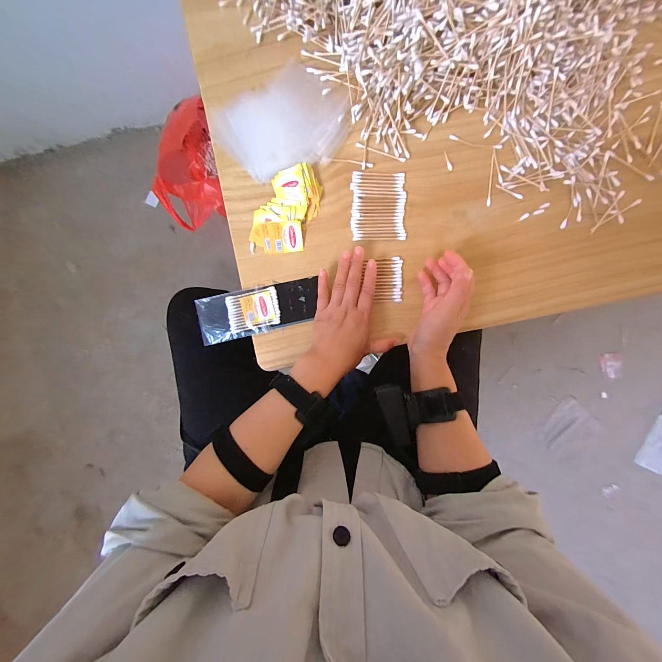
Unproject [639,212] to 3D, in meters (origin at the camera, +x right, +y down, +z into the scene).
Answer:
(0.417, -0.161, 0.377)

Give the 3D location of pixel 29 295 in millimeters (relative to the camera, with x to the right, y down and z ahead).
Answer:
(-1100, -130, 1018)

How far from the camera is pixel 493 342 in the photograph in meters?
0.939

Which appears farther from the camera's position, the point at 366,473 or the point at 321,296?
the point at 321,296

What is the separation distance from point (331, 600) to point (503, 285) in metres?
0.402

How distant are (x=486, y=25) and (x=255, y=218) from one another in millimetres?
353

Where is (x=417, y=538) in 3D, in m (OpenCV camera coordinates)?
(0.064, 0.156, 0.209)

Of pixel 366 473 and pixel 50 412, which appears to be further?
pixel 50 412

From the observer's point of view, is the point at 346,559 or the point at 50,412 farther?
the point at 50,412

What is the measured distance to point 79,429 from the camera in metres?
1.016

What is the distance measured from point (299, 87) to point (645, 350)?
4.201 ft

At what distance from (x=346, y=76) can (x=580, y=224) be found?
0.377 meters

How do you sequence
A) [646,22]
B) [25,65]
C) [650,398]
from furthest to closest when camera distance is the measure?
1. [650,398]
2. [25,65]
3. [646,22]

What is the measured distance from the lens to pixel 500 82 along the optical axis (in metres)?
0.359

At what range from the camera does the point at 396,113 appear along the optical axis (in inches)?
14.41

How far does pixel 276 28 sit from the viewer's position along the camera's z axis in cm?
38.1

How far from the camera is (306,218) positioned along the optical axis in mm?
388

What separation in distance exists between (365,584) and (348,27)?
593 mm

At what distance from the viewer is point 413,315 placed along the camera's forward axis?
1.293ft

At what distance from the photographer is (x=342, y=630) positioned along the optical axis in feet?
0.528

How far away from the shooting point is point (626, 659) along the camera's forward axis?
15.1cm

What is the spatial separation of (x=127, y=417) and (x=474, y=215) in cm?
121.2

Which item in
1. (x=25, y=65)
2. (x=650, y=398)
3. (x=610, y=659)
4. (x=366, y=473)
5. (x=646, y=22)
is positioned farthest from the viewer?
(x=650, y=398)
